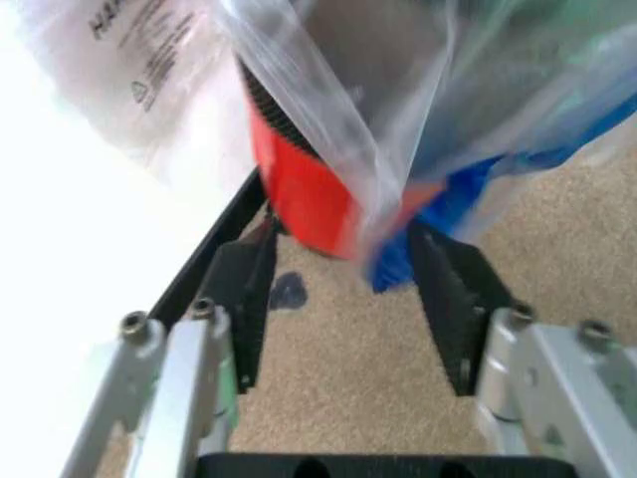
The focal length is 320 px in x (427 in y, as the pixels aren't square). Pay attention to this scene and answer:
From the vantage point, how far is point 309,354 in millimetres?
440

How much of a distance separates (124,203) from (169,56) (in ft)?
0.496

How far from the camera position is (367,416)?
384 millimetres

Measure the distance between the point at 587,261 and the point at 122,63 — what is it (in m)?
0.527

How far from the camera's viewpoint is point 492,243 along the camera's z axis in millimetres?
399

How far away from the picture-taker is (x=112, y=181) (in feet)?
1.289

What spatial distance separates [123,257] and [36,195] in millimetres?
114

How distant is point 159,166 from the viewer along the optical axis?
1.380 feet

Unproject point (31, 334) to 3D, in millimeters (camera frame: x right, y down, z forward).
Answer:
(-352, 84, 391)

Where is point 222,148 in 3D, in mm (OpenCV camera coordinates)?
(-143, -106, 484)

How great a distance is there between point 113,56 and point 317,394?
1.216ft

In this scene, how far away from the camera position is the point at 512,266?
1.239 feet

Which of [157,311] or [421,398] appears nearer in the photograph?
[421,398]

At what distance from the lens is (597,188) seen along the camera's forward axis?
376mm

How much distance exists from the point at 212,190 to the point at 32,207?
21.5 cm

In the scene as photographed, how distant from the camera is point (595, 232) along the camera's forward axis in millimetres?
357

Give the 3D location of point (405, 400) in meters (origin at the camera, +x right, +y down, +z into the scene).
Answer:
(0.103, 0.138, 0.375)

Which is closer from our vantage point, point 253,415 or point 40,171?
point 40,171

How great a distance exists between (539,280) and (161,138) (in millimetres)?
468

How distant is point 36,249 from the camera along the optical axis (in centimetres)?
36.3
